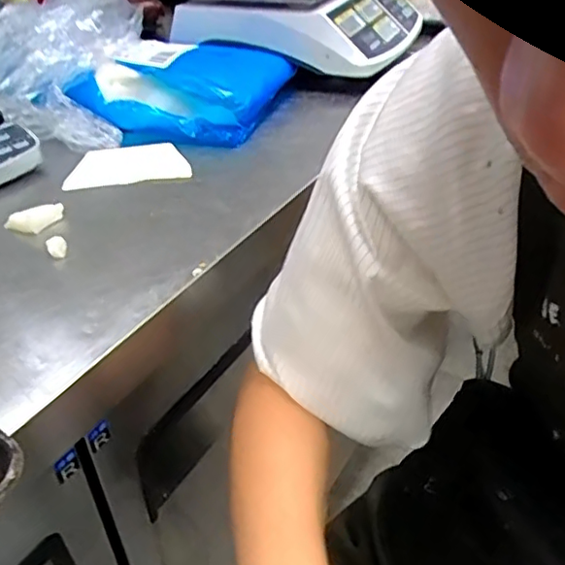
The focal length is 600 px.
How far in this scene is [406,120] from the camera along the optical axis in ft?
1.017

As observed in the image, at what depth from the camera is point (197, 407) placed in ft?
1.782

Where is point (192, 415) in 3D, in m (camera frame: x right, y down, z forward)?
(-0.080, 0.118, 0.539)

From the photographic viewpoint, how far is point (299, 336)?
0.386 metres

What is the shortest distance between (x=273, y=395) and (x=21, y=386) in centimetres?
15.8

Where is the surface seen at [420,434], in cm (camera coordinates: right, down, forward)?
(9.4, 10.3, 40.9)

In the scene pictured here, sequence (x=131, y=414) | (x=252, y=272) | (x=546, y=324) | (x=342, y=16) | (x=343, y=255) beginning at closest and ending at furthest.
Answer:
(x=546, y=324) → (x=343, y=255) → (x=131, y=414) → (x=252, y=272) → (x=342, y=16)

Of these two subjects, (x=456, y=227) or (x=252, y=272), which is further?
(x=252, y=272)

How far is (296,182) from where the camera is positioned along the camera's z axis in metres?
0.577

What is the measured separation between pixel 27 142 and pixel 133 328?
27.9 cm

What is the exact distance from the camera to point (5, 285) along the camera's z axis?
0.463 m

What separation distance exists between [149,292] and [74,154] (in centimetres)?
26.1

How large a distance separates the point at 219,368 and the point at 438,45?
34.3 centimetres

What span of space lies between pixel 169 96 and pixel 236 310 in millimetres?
281

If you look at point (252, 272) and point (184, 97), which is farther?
point (184, 97)

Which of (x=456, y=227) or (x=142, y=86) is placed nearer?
(x=456, y=227)

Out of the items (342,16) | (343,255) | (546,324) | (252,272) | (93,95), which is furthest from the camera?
(342,16)

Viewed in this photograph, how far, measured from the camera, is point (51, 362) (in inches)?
15.36

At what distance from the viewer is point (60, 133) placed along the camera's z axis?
2.072ft

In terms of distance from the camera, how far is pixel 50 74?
0.628 m

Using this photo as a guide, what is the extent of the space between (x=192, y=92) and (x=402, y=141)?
414mm

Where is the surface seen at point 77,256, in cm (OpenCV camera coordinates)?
(-16.7, -2.1, 49.0)

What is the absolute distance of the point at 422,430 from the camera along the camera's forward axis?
40.8 centimetres
